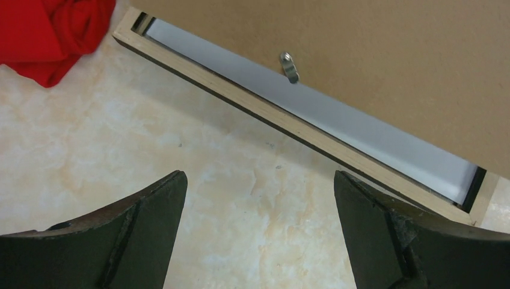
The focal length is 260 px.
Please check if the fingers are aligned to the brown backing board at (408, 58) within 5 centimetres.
No
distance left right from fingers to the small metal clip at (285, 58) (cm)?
1.8 centimetres right
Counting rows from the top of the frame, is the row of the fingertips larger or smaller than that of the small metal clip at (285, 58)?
Larger
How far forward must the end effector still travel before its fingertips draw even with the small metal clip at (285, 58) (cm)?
7.5 centimetres
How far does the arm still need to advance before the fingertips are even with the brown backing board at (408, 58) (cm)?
5.9 centimetres
